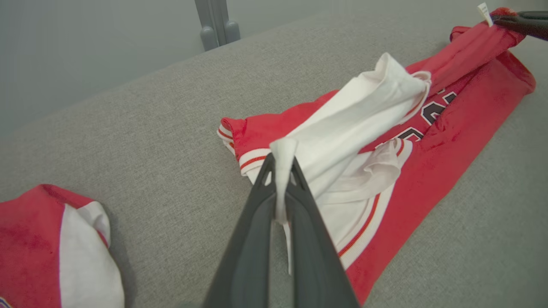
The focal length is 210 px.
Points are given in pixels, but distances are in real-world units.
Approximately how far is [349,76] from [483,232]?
0.23 metres

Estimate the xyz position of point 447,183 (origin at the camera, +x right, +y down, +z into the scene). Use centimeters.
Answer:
(18.0, 3.8, 21.2)

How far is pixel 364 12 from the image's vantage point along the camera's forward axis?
39.1cm

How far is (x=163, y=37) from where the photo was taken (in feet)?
1.69

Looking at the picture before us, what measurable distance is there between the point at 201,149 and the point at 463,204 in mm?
275

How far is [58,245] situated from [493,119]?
0.45m

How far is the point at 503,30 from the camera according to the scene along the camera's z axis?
0.851ft

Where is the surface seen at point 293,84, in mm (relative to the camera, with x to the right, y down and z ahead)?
(25, -82, 272)

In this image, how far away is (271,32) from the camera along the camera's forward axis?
0.35m

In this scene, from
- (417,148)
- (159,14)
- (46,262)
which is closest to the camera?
(46,262)

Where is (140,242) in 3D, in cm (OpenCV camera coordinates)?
(-11.3, 8.0, 17.3)

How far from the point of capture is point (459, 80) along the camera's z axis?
27.5 centimetres

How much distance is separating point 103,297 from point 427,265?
25.4cm

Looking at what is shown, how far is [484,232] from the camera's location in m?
0.20

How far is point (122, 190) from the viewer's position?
19.5 cm

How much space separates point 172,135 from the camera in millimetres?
227

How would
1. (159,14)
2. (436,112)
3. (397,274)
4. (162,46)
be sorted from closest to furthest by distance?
(397,274) < (436,112) < (159,14) < (162,46)

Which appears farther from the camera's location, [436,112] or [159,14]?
[159,14]

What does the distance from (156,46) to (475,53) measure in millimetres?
626

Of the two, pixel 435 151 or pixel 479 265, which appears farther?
pixel 435 151

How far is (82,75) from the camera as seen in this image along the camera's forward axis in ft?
1.55

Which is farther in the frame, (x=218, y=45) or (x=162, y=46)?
(x=218, y=45)

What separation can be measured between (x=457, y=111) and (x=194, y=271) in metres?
0.33
